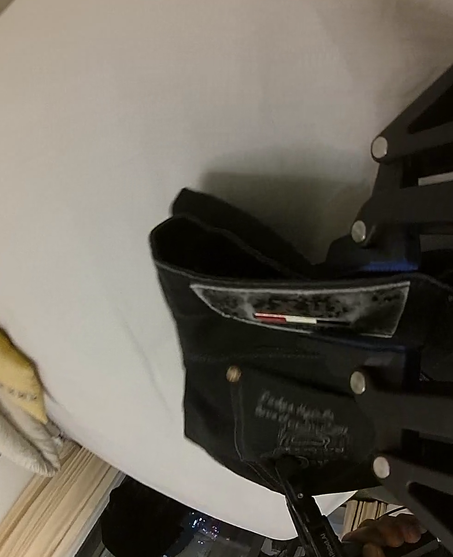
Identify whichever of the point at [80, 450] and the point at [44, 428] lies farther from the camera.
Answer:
point at [80, 450]
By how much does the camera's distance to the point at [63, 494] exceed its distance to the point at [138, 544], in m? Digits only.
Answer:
0.44
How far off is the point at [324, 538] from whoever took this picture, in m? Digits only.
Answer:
0.14
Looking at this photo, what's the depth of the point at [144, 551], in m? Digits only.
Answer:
1.20
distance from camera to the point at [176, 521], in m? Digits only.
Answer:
1.46
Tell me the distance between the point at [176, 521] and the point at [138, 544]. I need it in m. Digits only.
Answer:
0.35
